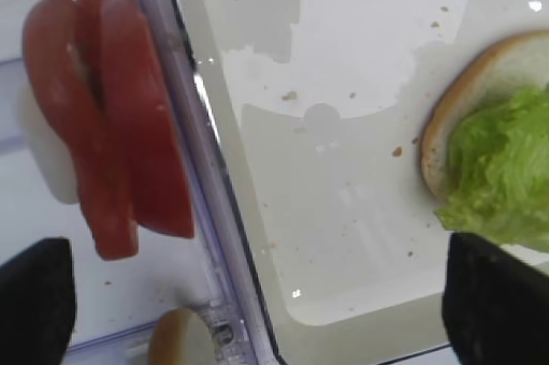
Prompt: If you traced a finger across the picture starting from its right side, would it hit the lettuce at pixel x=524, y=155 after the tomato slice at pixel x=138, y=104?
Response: No

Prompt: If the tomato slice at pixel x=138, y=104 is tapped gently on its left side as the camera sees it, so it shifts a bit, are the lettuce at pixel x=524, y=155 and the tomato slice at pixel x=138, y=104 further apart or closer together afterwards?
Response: Closer together

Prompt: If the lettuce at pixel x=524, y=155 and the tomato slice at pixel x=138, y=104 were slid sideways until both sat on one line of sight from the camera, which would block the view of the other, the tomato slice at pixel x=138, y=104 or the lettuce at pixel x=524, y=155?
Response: The tomato slice

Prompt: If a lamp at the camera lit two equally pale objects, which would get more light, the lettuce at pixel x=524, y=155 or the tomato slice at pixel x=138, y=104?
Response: The tomato slice

